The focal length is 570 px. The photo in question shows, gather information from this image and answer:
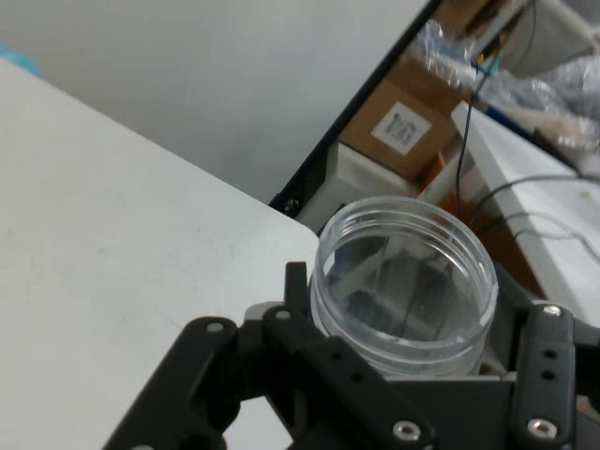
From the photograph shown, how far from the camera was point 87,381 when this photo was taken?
0.477 meters

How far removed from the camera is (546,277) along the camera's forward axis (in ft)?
2.447

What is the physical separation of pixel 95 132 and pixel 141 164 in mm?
66

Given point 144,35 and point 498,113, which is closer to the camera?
point 144,35

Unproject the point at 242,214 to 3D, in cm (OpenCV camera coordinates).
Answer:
(-7.9, -1.4, 76.0)

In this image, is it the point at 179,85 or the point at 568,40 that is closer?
the point at 179,85

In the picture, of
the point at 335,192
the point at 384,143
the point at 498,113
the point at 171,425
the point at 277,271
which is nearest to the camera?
the point at 171,425

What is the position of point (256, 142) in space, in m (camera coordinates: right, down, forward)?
(-0.093, -0.170, 1.182)

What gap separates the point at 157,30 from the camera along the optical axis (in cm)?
103.3

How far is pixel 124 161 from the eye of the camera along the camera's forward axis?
2.290 ft

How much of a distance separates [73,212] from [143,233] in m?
0.076

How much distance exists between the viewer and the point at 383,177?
1.336 m

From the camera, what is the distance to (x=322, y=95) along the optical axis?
111.4cm

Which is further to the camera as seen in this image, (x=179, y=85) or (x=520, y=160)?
(x=179, y=85)

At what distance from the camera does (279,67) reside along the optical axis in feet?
3.536

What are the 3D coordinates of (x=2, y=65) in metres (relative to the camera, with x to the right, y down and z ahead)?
(-0.363, -0.194, 0.695)

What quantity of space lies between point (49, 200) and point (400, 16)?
2.307 feet

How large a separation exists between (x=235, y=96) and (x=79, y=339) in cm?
71.4

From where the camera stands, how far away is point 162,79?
1.093 metres

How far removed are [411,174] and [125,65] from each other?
70.6cm

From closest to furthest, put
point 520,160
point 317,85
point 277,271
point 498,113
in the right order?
point 277,271 → point 520,160 → point 317,85 → point 498,113

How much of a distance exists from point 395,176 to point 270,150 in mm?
344

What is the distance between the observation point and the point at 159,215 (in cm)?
66.8
